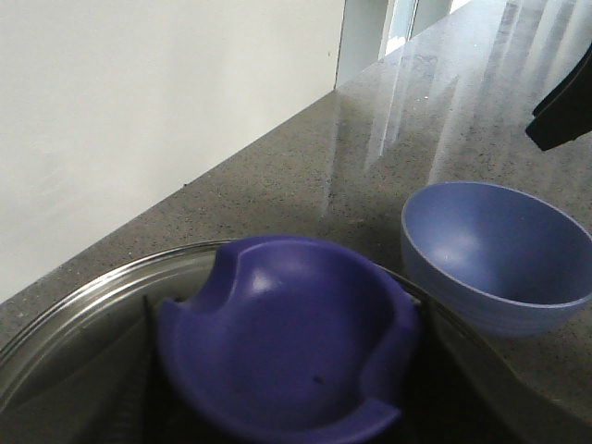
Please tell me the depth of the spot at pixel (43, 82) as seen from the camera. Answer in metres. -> 0.312 m.
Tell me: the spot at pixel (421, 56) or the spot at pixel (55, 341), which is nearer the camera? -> The spot at pixel (55, 341).
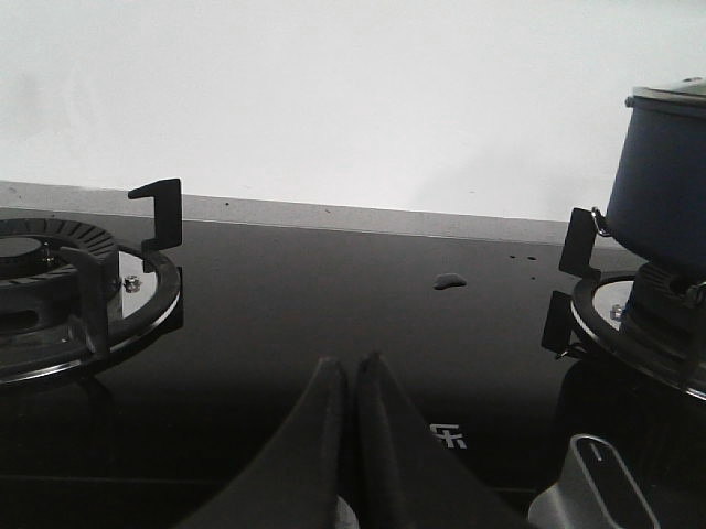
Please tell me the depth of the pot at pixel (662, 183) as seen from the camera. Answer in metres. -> 0.291 m.
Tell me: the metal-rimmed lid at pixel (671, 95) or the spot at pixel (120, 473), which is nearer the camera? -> The spot at pixel (120, 473).
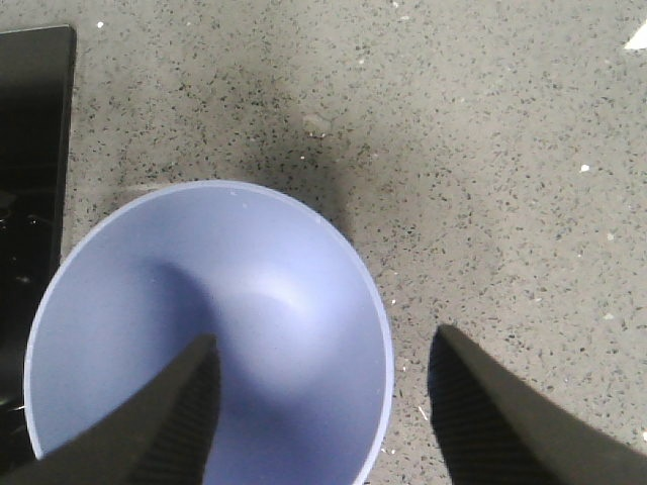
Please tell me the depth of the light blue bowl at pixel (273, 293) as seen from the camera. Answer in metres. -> 0.258 m.
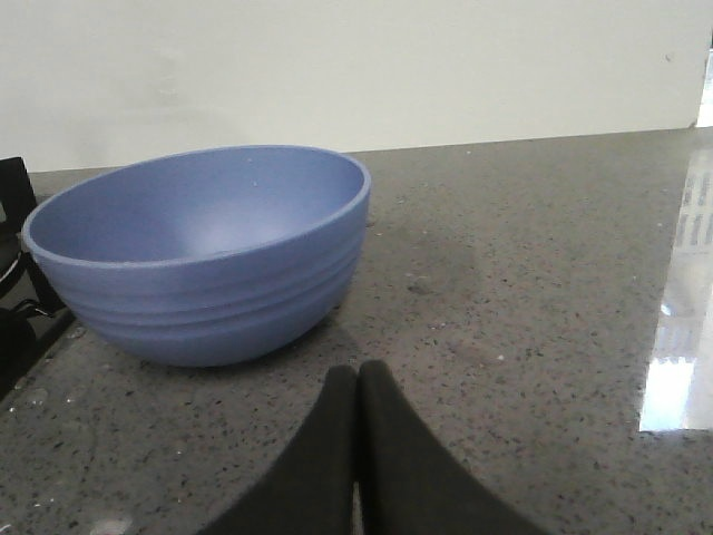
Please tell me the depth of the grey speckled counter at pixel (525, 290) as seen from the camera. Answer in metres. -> 0.290 m.
